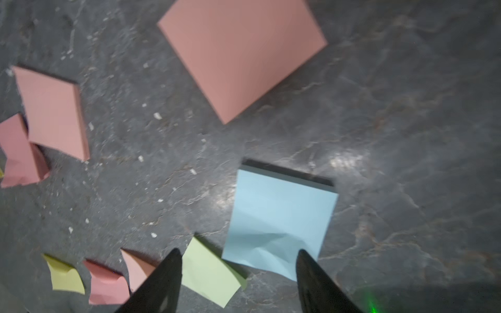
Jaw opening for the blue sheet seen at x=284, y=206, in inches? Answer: 3.1
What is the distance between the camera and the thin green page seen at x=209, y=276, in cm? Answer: 21.7
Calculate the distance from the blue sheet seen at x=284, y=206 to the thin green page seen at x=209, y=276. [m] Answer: 0.142
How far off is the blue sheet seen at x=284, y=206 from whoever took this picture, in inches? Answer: 5.8
